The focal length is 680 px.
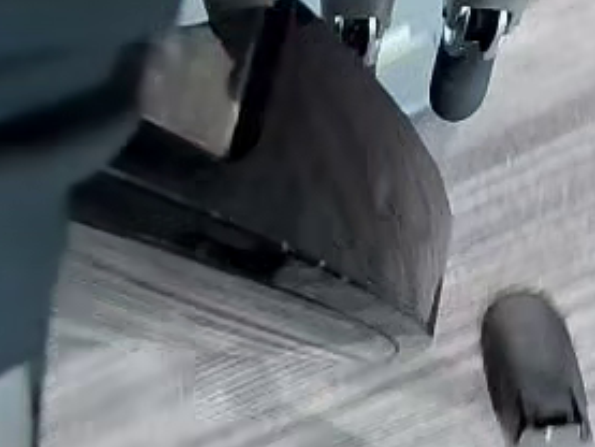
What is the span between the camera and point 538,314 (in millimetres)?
515

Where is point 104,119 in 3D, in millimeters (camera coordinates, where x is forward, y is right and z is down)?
(55, -15, -8)

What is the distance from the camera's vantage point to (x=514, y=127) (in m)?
0.611

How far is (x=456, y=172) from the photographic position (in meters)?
0.616

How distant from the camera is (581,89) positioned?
0.604m

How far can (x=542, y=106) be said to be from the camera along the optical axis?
23.96 inches

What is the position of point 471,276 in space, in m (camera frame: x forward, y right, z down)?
(0.595, 0.154, 0.047)

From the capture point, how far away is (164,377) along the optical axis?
2.078 feet

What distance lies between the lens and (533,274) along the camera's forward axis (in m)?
0.584

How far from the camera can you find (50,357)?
2.169ft

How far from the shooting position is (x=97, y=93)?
2.12 inches

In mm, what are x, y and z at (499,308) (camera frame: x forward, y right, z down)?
(523, 157, 67)
